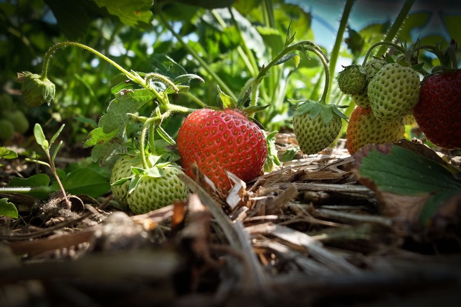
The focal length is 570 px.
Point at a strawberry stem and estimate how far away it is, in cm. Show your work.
Location: (104, 58)
Edge pixels: (48, 49), (169, 84)
Apparent size = sqrt((169 - 48)^2 + (84 - 49)^2) = 126 px
Physical size ≈ 5.1 cm
Depth = focal length * physical size / apparent size = 570 * 5.1 / 126 = 23.1 cm
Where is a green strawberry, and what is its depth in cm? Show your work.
Location: (156, 189)
Edge pixels: (128, 204), (182, 171)
Apparent size = sqrt((182 - 128)^2 + (204 - 171)^2) = 63 px
Physical size ≈ 2.4 cm
Depth = focal length * physical size / apparent size = 570 * 2.4 / 63 = 21.7 cm
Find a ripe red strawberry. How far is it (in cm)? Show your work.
Location: (222, 145)
Edge pixels: (178, 132), (265, 158)
Apparent size = sqrt((265 - 178)^2 + (158 - 132)^2) = 91 px
Physical size ≈ 3.7 cm
Depth = focal length * physical size / apparent size = 570 * 3.7 / 91 = 23.2 cm
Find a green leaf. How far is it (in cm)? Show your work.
Location: (84, 183)
Edge pixels: (53, 182), (110, 185)
Apparent size = sqrt((110 - 53)^2 + (185 - 182)^2) = 57 px
Physical size ≈ 2.4 cm
Depth = focal length * physical size / apparent size = 570 * 2.4 / 57 = 24.0 cm
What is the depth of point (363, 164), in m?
0.193
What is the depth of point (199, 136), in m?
0.232
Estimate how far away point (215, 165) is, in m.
0.230
